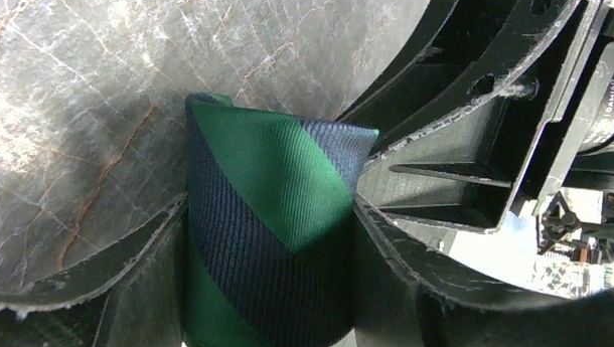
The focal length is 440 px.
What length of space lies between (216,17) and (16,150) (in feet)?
0.29

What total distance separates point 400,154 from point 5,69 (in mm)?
135

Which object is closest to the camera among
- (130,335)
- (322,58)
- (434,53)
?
(130,335)

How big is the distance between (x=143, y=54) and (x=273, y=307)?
9.0 centimetres

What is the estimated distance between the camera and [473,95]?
0.16 meters

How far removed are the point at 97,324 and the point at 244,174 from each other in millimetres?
52

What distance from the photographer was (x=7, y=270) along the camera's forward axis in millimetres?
111

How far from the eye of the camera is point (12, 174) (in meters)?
0.11

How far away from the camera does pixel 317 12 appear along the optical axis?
0.22 metres

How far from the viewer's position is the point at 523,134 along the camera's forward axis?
17.5cm

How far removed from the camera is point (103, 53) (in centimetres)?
12.7

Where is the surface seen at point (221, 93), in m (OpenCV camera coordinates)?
(-0.034, -0.032, 0.169)

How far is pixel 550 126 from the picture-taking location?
0.18 metres

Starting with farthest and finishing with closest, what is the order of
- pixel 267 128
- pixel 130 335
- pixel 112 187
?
pixel 112 187, pixel 267 128, pixel 130 335

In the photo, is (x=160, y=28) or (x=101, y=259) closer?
(x=101, y=259)

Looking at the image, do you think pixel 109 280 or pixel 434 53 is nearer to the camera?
pixel 109 280

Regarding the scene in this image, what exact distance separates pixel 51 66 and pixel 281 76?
10.4 centimetres

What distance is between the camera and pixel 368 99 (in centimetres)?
20.3

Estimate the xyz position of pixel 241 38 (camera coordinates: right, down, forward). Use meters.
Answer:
(-0.027, -0.056, 0.175)

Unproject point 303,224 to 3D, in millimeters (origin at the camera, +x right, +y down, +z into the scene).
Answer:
(-1, 13, 110)

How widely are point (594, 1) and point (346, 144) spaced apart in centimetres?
10.8

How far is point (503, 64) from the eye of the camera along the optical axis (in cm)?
15.9
